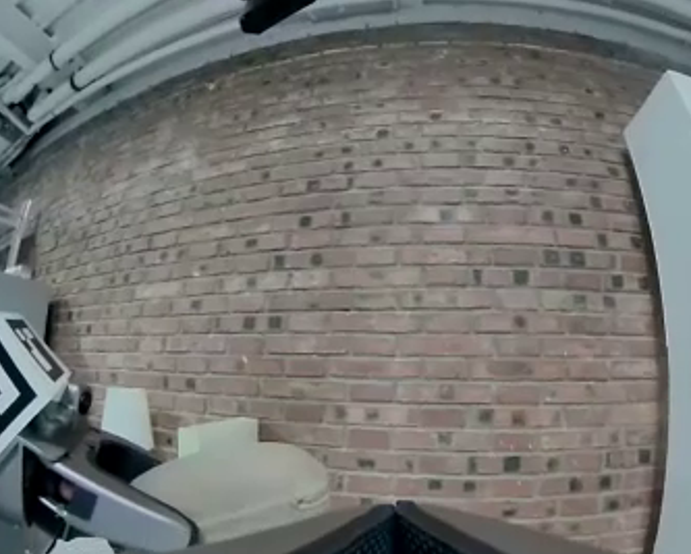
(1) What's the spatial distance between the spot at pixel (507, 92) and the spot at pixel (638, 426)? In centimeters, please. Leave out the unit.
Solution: 108.3
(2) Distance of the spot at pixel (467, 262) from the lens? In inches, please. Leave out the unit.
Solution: 30.1
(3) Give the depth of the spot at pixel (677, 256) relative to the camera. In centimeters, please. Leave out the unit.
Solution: 50.0
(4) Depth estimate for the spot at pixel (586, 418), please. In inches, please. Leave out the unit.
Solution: 22.2
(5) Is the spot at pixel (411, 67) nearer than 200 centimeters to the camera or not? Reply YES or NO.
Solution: YES
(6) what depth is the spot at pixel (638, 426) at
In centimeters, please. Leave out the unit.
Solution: 51.5
